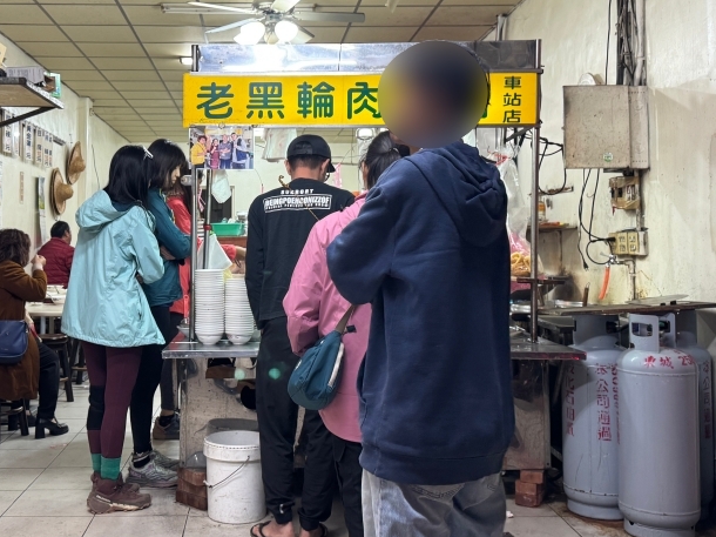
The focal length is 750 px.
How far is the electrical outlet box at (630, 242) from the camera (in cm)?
430.9
